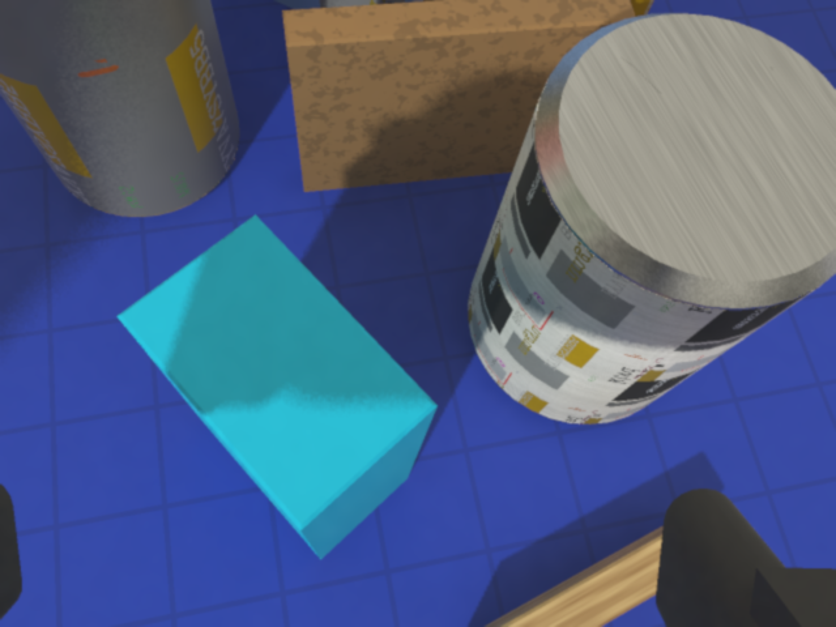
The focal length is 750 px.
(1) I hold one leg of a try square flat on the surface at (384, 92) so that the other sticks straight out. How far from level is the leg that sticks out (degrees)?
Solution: ~0°
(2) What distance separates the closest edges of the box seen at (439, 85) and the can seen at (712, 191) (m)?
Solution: ~0.02 meters
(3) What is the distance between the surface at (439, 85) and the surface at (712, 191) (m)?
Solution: ~0.10 meters
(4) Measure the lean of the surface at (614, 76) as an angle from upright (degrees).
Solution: ~90°
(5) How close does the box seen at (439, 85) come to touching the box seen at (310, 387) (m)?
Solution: ~0.06 meters
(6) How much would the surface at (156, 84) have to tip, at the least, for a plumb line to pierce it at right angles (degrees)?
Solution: ~90°
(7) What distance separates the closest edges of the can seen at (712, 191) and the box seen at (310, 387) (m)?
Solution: ~0.04 meters
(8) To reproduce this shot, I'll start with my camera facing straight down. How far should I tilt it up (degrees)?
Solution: ~22°
